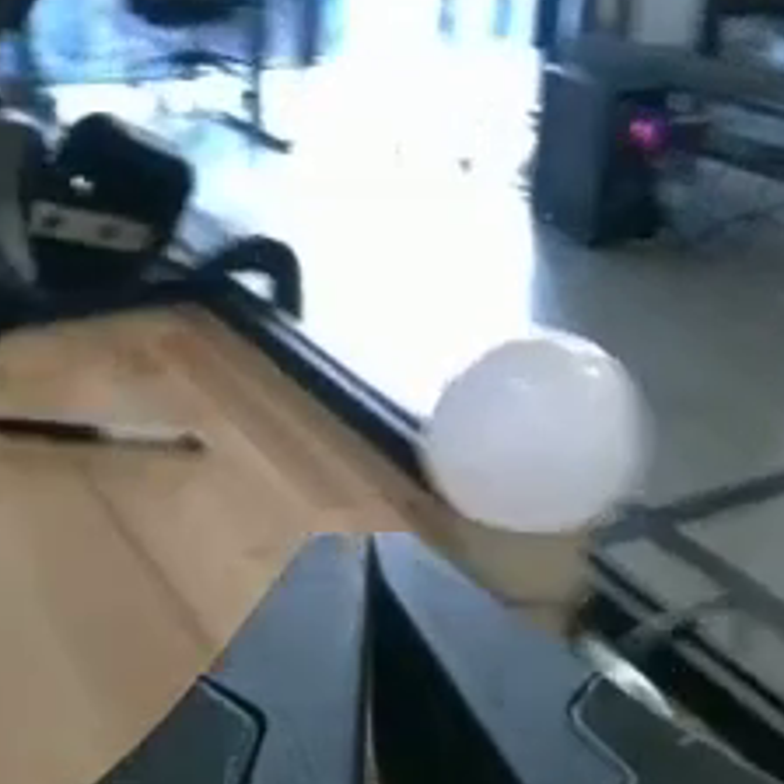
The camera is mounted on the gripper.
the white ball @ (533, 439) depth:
29.6cm.
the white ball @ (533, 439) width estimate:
5.8cm.
